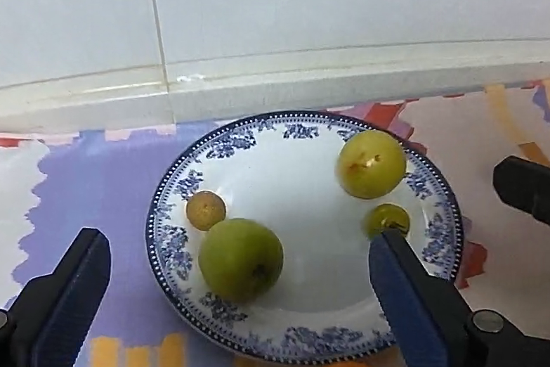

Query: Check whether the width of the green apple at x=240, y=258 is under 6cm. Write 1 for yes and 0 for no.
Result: 1
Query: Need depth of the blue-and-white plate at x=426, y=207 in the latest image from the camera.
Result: Depth: 28.5cm.
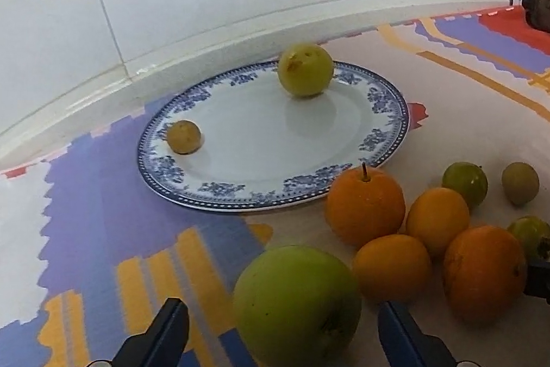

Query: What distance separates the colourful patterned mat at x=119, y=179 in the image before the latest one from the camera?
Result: 33.2cm from the camera.
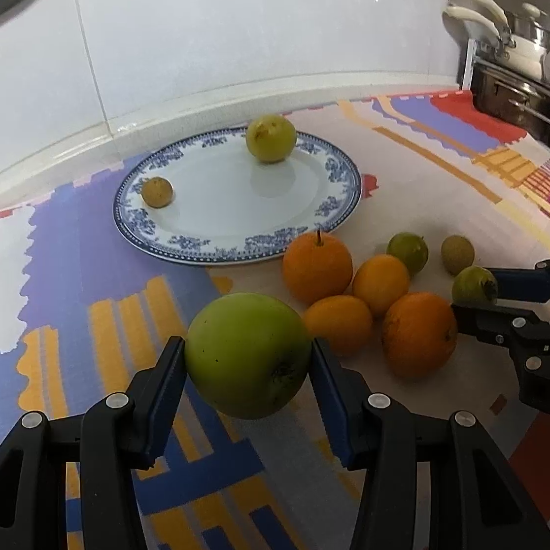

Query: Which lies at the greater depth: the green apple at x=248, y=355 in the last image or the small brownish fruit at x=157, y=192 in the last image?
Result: The small brownish fruit is the farther one.
